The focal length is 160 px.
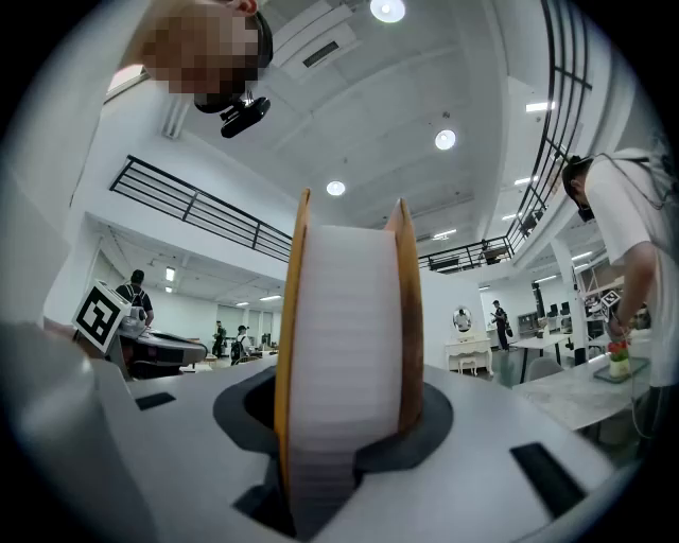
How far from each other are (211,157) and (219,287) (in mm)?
3746

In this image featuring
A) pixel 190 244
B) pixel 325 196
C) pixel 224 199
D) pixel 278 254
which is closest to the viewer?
pixel 190 244

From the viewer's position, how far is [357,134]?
3440 mm

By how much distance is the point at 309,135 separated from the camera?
3419 mm

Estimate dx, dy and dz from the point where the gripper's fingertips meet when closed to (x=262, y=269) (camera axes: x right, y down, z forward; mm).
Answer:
(-1544, -125, 3069)

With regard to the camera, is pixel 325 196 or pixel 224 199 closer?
pixel 224 199

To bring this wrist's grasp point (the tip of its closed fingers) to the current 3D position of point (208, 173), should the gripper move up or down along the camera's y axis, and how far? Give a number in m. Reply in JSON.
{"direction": "up", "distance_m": 2.228}

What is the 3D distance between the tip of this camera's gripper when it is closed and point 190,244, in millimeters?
3155

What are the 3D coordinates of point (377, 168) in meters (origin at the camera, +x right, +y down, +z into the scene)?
(1.277, -3.328, 4.442)

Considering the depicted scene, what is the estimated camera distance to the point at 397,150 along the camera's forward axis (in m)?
3.801

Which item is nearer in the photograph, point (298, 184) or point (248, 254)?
point (248, 254)

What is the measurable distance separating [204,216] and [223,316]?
5.774 meters

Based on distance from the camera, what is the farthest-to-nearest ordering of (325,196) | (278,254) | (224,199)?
(325,196) → (278,254) → (224,199)

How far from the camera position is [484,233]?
18.654 ft

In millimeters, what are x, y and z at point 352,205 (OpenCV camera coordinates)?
(635, -2703, 6034)

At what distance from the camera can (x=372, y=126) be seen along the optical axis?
3.219m

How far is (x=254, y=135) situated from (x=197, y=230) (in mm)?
3085

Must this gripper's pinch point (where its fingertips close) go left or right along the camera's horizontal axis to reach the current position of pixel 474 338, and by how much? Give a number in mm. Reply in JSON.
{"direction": "right", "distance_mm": 2990}

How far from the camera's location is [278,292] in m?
5.032

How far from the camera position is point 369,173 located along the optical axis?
464.8cm

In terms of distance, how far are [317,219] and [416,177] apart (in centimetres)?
369.2

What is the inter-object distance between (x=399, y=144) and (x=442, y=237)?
17.437 ft

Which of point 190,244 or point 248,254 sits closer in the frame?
point 190,244

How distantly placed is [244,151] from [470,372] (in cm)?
746.0

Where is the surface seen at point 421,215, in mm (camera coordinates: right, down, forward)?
(3681, -2495, 6240)

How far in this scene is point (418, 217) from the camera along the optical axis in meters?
6.382

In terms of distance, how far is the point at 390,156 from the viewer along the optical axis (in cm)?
402.3
